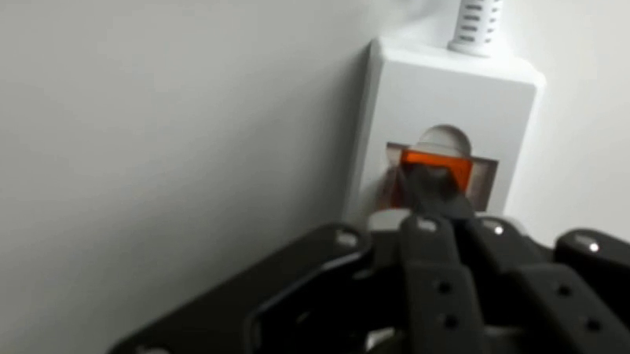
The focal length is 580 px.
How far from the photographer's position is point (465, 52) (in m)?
0.175

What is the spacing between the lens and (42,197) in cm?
22.4

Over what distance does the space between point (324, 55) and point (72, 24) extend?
88 mm

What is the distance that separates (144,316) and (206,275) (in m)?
0.034

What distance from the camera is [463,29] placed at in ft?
0.576

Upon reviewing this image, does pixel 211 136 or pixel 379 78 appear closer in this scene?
pixel 379 78

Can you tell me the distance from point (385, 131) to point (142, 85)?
0.091 metres

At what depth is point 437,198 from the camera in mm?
143

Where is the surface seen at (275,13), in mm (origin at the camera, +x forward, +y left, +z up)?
(189, 13, 55)

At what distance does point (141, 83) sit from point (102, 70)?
14 millimetres

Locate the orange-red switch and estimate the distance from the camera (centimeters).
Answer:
(459,165), 16.8 centimeters

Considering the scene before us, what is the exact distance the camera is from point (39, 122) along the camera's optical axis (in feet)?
0.696

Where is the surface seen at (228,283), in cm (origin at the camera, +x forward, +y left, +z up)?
(10.7, 1.6, -1.9)

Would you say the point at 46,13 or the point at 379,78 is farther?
the point at 46,13

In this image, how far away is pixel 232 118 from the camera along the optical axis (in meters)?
0.205

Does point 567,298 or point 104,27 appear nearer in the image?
point 567,298

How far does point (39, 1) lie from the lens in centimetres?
19.5

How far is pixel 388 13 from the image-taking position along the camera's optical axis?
0.610 ft
